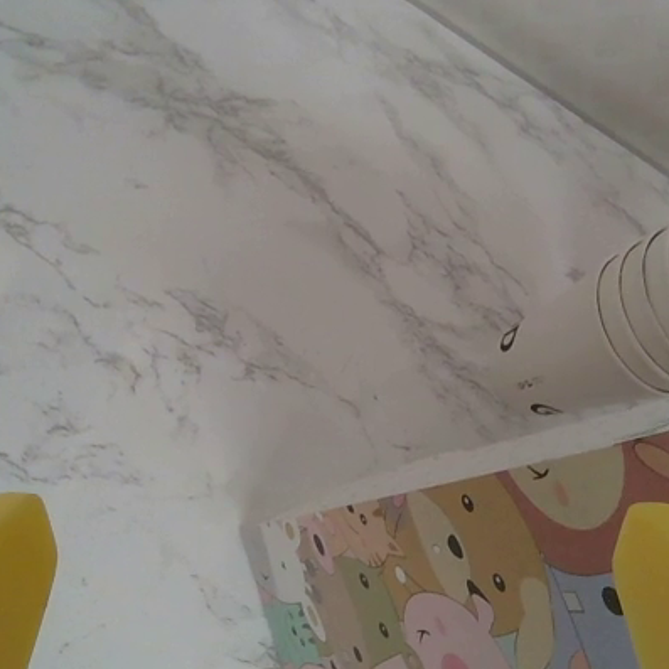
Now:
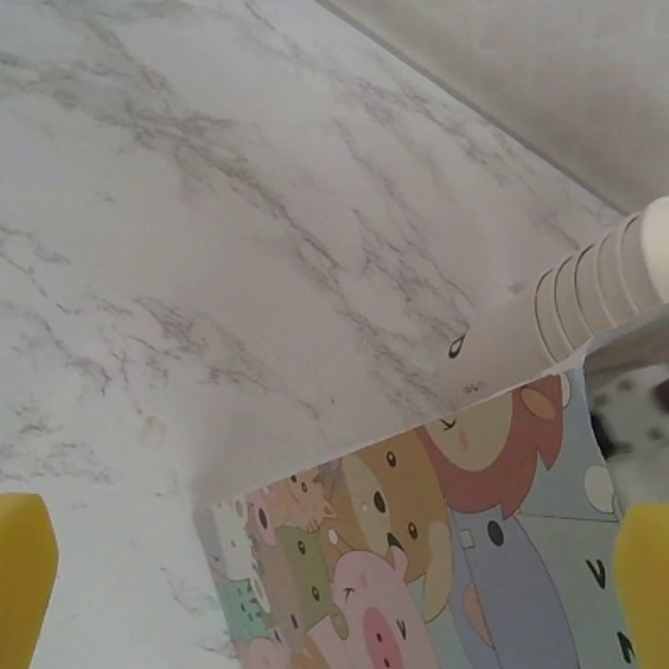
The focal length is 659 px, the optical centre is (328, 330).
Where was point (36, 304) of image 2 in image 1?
[63, 297]
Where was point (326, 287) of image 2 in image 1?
[368, 275]
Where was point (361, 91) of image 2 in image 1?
[407, 65]
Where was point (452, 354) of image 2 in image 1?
[504, 347]
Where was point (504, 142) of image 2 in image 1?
[562, 116]
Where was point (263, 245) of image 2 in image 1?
[302, 231]
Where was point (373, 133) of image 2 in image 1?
[419, 110]
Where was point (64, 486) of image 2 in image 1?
[93, 488]
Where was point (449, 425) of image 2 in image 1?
moved
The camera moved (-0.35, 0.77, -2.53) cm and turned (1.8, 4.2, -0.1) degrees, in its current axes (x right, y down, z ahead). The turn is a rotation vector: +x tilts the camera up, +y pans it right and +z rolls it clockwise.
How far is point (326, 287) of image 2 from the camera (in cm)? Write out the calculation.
Same point in image 1: (368, 275)
Lens distortion: small
Without the rotation = (368, 275) rotated by (-1.8, -4.2, 0.1) degrees = (320, 296)
Disparity in y = 296 − 287 = 9 px, too small to triangulate
Depth ≈ 45.5 cm
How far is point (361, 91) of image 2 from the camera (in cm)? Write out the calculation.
Same point in image 1: (407, 65)
Lens distortion: small
Without the rotation = (407, 65) rotated by (-1.8, -4.2, 0.1) degrees = (358, 90)
Disparity in x = 358 − 361 = -3 px, too small to triangulate
Depth ≈ 54.6 cm
